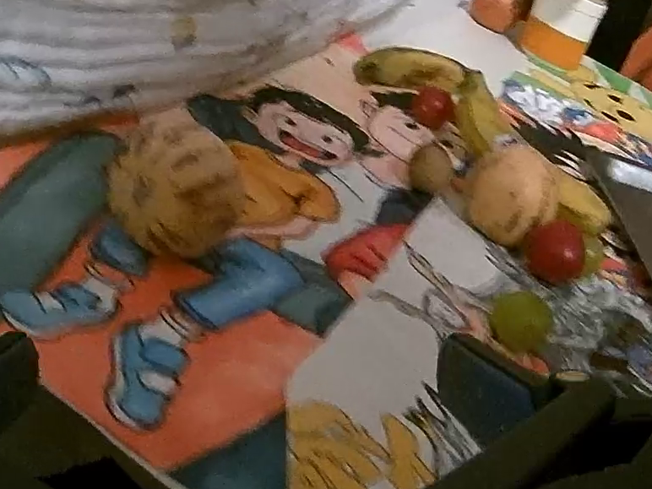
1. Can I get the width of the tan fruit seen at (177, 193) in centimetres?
Somewhere near 5.2 centimeters.
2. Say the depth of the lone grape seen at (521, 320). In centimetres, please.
I'd estimate 23.9 centimeters.
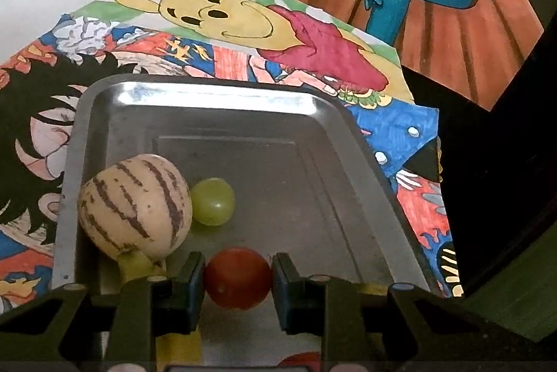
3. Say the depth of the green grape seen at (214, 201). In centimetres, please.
I'd estimate 20.0 centimeters.
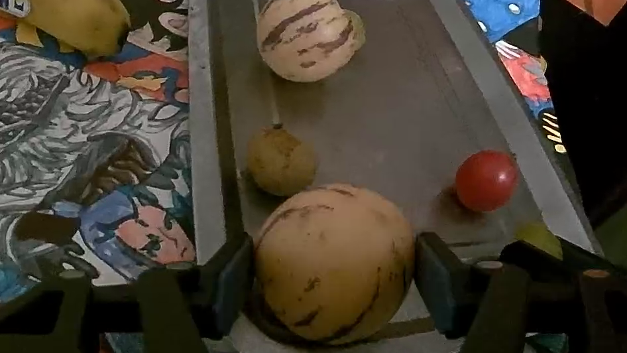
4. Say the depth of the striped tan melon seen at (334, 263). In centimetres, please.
I'd estimate 13.4 centimeters.
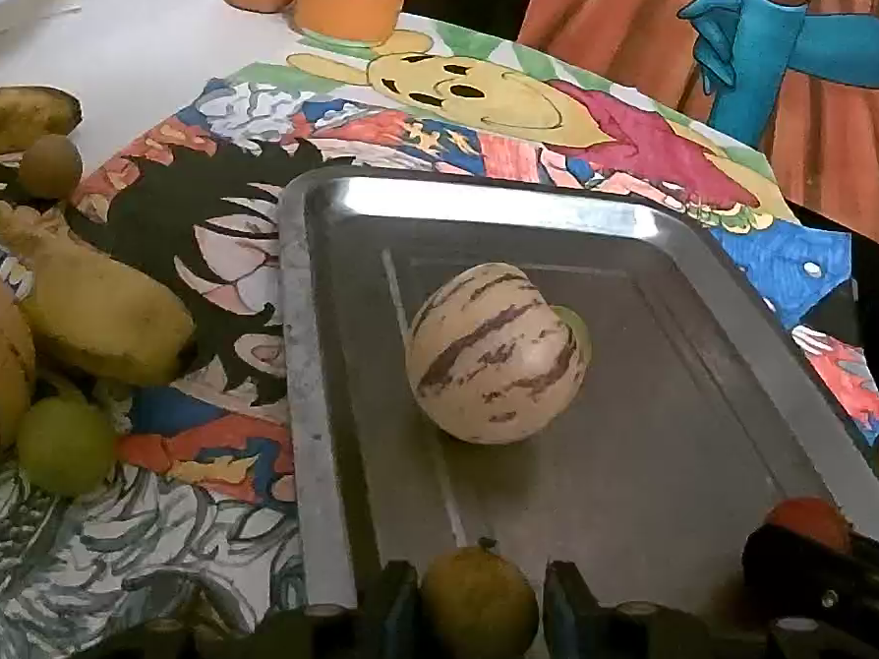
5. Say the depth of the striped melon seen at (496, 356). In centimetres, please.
I'd estimate 19.2 centimeters.
